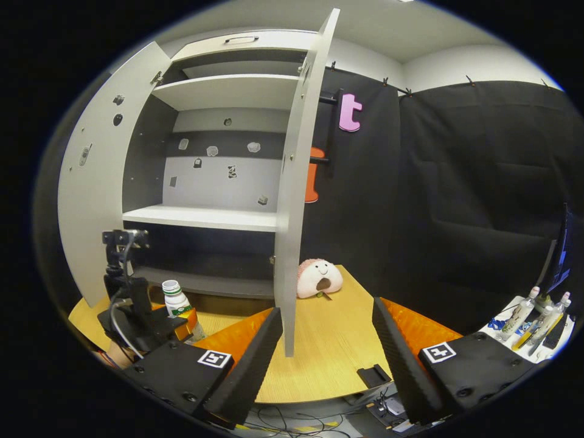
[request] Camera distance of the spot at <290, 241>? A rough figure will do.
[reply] ~22 centimeters.
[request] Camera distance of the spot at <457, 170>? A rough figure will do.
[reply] ~66 centimeters.
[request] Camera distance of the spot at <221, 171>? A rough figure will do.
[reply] ~71 centimeters.
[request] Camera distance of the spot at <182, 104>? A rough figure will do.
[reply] ~54 centimeters.
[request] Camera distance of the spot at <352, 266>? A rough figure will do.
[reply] ~107 centimeters.
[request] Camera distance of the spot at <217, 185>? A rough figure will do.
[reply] ~72 centimeters.
